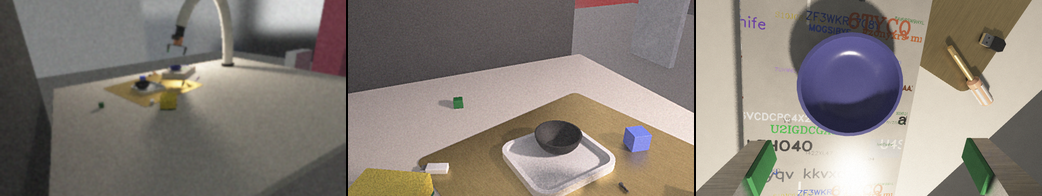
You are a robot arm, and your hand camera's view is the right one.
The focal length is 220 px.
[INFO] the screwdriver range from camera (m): 0.244
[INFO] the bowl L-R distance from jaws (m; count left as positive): 0.016
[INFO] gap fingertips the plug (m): 0.208
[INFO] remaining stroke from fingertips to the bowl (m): 0.092
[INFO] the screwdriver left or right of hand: right
